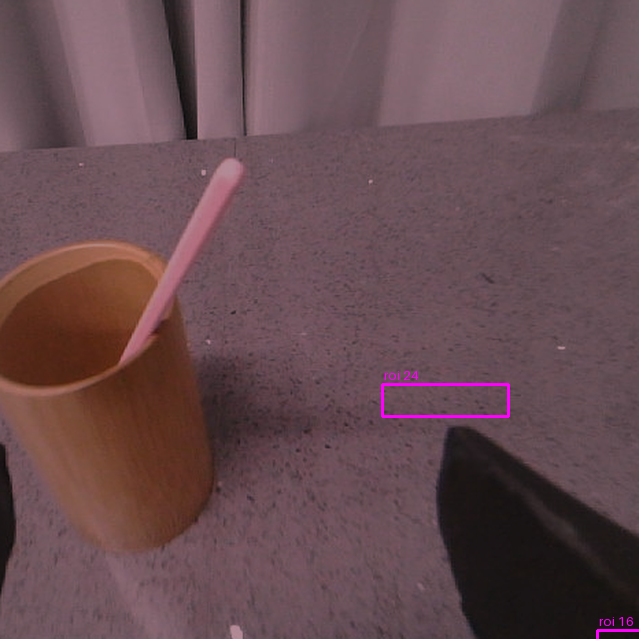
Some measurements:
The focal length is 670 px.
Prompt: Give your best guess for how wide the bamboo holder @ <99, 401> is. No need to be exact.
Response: The width across the bamboo holder @ <99, 401> works out to 7 centimeters.

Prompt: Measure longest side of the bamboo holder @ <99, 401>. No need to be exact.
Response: From one end to the other, the bamboo holder @ <99, 401> is roughly 15 centimeters.

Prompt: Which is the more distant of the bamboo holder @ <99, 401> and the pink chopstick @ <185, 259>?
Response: Ranking the bamboo holder @ <99, 401> and the pink chopstick @ <185, 259> by depth, the farther comes out as the bamboo holder.

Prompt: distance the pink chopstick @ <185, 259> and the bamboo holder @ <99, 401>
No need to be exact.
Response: The distance of the pink chopstick @ <185, 259> from the bamboo holder @ <99, 401> is about 7 centimeters.

